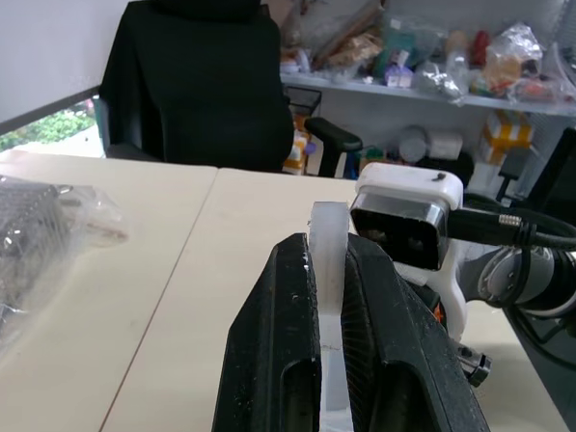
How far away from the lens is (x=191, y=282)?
0.41 metres

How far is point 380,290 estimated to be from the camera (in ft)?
0.23

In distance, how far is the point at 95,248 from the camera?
443 mm

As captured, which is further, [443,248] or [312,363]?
[443,248]

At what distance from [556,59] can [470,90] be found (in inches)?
11.89

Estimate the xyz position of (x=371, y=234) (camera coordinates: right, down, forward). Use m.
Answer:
(0.040, 0.009, 0.182)

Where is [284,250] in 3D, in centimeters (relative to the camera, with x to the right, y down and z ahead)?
(-0.1, 0.8, 8.6)

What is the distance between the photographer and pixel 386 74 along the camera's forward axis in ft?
4.75

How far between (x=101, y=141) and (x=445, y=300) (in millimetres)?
1205

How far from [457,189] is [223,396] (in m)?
0.14

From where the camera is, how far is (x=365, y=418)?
6.5 cm

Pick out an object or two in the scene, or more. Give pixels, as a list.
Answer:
- black office chair (193, 75)

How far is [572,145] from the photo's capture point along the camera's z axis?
2.911 ft

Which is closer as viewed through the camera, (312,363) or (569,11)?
(312,363)

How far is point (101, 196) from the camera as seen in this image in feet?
1.55

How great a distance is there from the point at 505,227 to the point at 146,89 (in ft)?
3.52

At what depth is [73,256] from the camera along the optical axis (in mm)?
412

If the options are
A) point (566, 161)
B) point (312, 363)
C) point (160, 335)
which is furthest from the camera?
point (566, 161)
